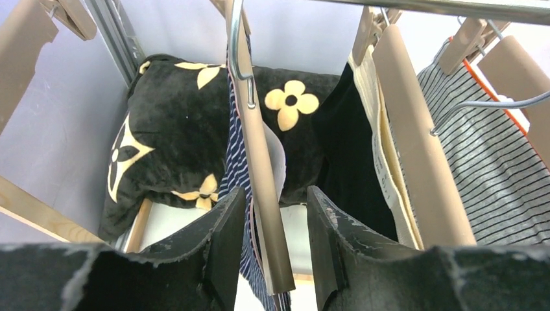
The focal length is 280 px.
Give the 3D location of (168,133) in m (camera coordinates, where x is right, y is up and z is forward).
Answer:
(-0.196, 0.041, 0.496)

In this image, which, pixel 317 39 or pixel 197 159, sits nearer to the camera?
pixel 197 159

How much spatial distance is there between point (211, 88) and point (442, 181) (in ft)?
1.510

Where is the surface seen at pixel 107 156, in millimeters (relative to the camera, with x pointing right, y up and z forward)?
(-360, 0, 584)

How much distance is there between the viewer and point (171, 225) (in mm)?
597

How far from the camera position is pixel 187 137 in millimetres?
496

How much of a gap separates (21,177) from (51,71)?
0.534 ft

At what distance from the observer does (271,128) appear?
1.688ft

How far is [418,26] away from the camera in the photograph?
54.2 cm

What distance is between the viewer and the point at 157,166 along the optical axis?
50.5cm

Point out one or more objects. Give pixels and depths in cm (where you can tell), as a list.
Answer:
- black cushion (175, 130): 49.7 cm
- wooden hanger (263, 175)

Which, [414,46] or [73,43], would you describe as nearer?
[73,43]

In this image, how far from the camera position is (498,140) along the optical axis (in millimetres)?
209

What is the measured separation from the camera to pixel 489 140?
0.699 feet

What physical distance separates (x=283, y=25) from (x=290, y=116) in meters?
0.187

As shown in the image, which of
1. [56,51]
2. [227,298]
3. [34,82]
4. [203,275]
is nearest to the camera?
[203,275]

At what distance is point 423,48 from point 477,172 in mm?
451

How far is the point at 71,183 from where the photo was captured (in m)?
0.490
